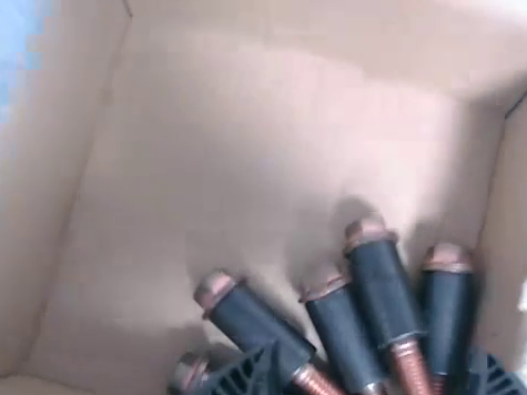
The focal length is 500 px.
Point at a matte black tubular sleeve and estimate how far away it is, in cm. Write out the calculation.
Location: (382, 286)
Endpoints: (366, 243), (401, 340)
Apparent size = sqrt((401 - 366)^2 + (340 - 243)^2) = 103 px
True size ≈ 3.5 cm
Depth = focal length * true size / apparent size = 500 * 3.5 / 103 = 17.0 cm
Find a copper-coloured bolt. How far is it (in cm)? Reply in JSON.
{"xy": [307, 378], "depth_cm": 16.7}
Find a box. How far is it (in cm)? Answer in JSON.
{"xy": [184, 137], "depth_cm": 18.9}
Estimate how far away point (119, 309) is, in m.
0.181
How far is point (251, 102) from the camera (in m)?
0.192
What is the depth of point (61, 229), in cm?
17.7
